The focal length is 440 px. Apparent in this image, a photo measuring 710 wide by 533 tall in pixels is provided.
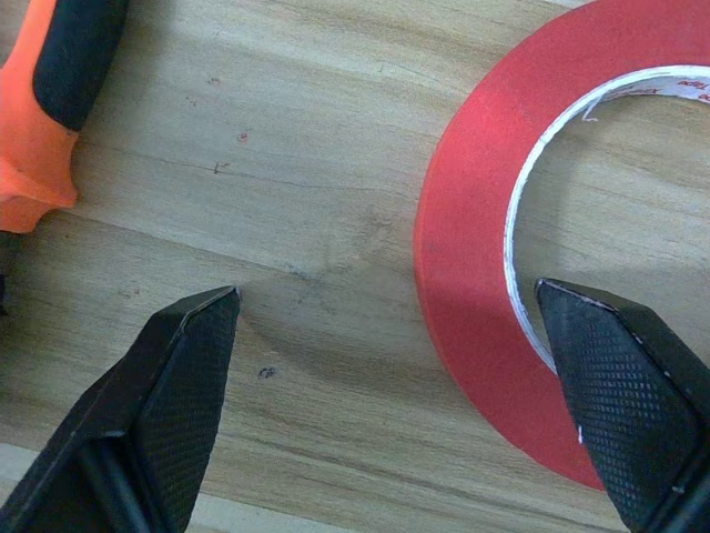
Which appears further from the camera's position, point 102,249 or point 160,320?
point 102,249

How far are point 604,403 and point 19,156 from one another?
12.2 centimetres

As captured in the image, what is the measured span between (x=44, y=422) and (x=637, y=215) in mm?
152

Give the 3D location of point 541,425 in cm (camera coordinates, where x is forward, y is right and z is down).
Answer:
(9.8, 4.4, 3.6)

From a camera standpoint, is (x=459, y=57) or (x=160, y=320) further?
(x=459, y=57)

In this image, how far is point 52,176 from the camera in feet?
0.31

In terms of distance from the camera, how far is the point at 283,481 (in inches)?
4.16

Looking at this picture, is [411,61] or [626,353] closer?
[626,353]

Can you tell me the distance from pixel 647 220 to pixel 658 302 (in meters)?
0.02

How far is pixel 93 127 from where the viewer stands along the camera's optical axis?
0.10 m

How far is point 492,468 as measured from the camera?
0.10 m

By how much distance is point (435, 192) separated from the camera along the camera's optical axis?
9.7cm

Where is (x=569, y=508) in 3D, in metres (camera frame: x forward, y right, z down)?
(0.105, 0.054, 0.059)

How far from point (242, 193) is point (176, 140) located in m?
0.02

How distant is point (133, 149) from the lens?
0.10 metres

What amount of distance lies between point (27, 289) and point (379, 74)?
0.10 m

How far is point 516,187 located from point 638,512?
64mm

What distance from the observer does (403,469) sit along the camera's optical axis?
0.347ft

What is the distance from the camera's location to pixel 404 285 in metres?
0.11

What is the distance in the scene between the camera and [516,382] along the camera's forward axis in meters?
0.10

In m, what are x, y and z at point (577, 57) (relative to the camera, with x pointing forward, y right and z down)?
(0.096, 0.051, -0.046)
